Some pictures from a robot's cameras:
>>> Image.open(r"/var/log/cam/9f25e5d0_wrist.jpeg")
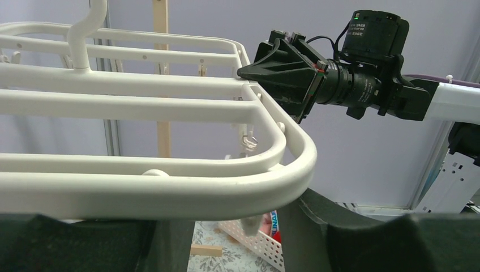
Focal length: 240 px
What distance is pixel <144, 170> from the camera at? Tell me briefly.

81 mm.

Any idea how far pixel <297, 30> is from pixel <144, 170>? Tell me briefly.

It comes to 673 mm.

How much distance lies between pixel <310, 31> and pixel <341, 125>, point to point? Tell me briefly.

The distance is about 300 mm.

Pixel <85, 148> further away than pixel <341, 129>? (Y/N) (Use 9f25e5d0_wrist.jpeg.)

N

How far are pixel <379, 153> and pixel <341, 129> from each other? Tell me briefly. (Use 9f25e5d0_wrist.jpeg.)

~165 mm

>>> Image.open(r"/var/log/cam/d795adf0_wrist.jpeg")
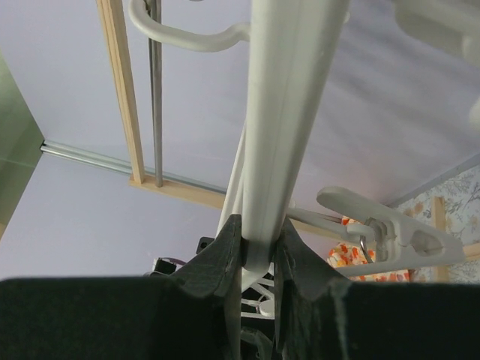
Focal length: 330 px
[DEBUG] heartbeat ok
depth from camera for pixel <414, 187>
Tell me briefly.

About 750 mm.

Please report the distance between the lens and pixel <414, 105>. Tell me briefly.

The camera is 530 mm from pixel <414, 105>.

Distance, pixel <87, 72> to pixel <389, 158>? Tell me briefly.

636 mm

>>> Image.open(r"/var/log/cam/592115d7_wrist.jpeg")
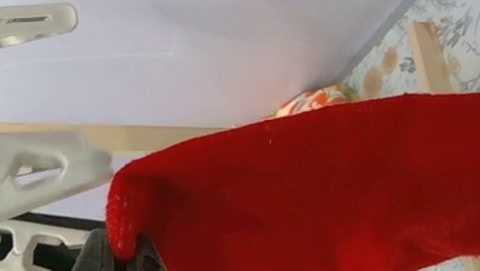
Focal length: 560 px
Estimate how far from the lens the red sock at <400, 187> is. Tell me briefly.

The red sock at <400, 187> sits about 183 mm away.

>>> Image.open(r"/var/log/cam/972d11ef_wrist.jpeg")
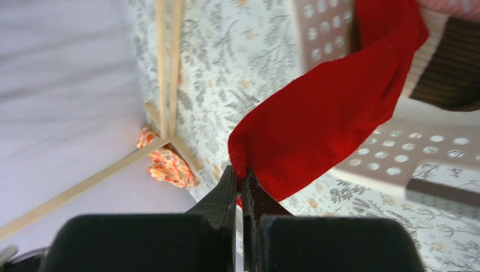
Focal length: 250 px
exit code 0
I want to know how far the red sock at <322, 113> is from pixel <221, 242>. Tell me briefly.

~123 mm

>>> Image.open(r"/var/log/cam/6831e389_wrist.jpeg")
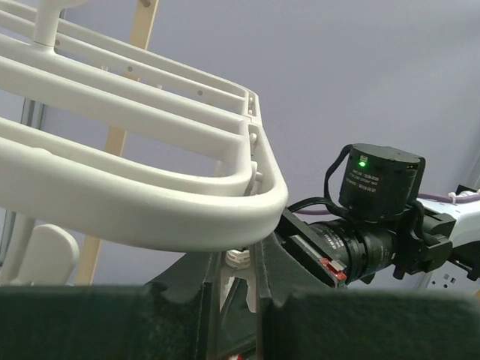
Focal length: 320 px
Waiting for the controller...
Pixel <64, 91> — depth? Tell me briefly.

Approximately 175 mm.

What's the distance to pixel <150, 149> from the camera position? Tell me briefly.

Its depth is about 722 mm.

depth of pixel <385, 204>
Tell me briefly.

272 mm.

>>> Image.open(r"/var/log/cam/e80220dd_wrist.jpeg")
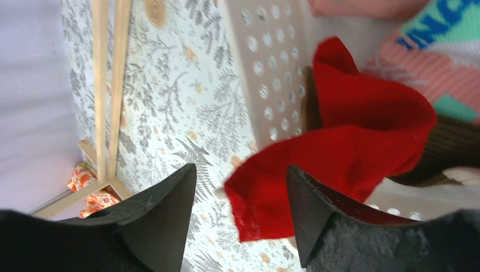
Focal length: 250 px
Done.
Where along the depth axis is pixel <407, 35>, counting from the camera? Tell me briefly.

The camera is 123 mm from pixel <407, 35>.

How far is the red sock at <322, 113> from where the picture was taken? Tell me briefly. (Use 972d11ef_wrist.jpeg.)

It's roughly 153 mm from the lens.

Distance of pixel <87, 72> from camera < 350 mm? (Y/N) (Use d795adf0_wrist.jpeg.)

N

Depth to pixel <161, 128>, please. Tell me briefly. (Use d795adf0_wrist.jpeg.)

Depth: 368 mm.

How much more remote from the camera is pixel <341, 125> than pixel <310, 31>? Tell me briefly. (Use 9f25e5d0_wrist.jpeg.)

Around 108 mm deeper.

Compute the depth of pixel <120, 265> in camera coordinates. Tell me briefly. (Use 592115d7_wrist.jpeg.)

117 mm.

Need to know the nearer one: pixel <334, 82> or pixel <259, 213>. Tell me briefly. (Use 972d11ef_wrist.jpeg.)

That would be pixel <259, 213>.

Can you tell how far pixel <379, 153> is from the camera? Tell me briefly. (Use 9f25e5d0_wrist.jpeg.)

The depth is 805 mm.

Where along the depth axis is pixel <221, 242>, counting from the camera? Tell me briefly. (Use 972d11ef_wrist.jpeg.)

Estimated at 49 mm.

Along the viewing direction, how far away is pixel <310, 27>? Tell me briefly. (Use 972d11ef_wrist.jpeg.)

It's roughly 166 mm from the lens.

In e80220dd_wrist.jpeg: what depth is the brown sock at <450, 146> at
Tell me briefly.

Close to 155 mm.

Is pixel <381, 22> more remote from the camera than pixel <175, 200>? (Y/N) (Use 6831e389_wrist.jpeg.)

Y

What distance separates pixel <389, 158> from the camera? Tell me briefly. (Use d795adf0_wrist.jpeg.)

Around 672 mm.

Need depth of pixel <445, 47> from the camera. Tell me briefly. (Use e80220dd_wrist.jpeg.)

Roughly 113 mm from the viewpoint.

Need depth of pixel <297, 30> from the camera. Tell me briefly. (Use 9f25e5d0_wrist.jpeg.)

654 mm, roughly.

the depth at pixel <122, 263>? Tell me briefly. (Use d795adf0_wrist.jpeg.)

861 mm or so.

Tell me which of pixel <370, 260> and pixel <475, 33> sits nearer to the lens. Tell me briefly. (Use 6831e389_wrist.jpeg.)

pixel <370, 260>

